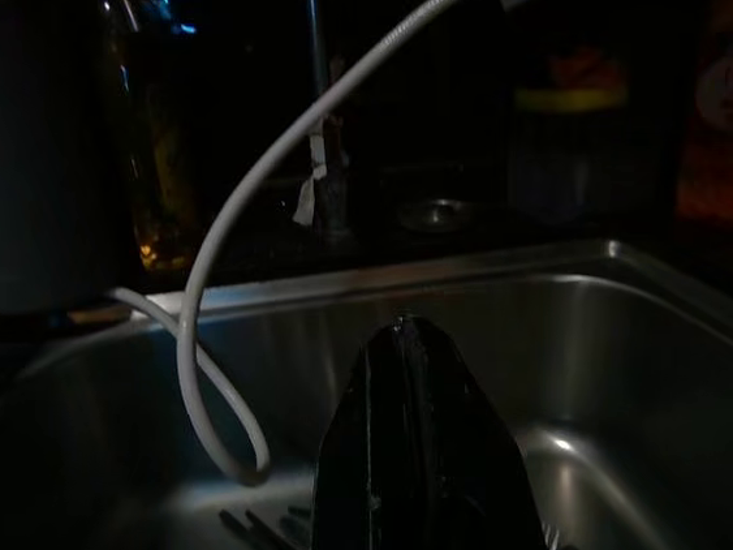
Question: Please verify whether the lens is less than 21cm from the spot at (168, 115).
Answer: No

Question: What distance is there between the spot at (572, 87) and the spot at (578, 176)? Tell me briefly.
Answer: I get 8cm.

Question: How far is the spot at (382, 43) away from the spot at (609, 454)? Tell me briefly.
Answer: ~37cm

